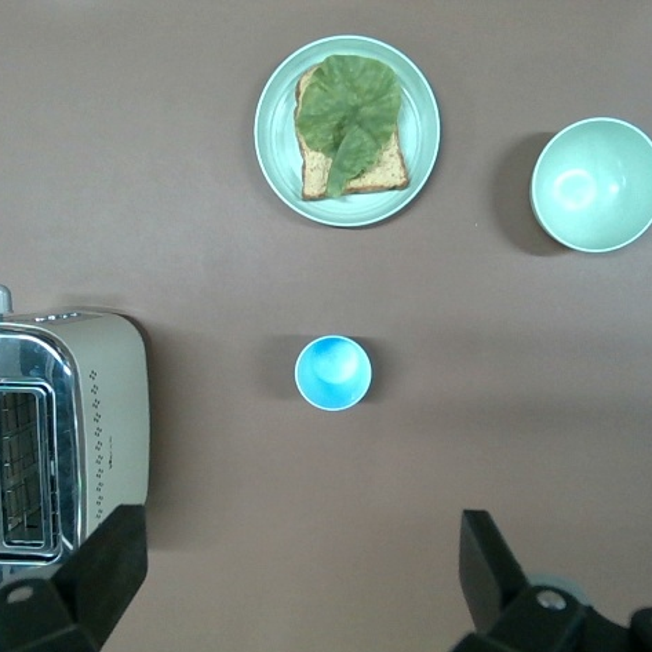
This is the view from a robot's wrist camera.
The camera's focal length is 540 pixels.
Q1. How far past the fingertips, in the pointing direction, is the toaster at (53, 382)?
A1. The fingertips would draw even with the toaster at (53, 382) after a forward move of 29.2 cm.

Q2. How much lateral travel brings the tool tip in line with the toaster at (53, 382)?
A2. I need to move sideways to line up with the toaster at (53, 382), and the move is 23.4 cm to the left.

